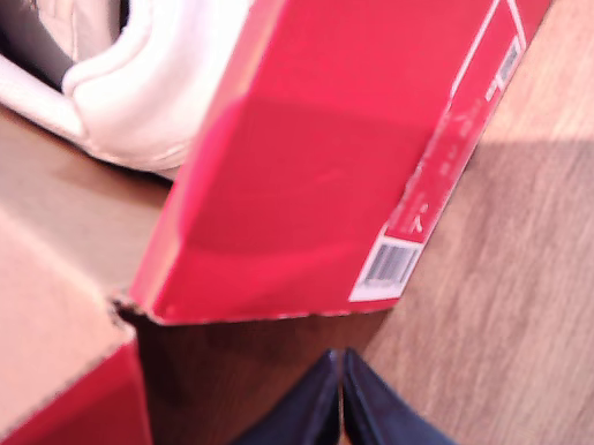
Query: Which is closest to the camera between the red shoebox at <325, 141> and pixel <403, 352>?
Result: the red shoebox at <325, 141>
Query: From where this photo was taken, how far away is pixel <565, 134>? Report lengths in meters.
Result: 0.153 meters
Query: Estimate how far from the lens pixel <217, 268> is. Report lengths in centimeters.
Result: 8.5 centimeters
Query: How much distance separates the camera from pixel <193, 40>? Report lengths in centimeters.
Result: 11.4 centimeters
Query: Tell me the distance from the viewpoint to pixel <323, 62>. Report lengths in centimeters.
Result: 8.2 centimeters
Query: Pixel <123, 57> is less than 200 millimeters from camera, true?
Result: yes
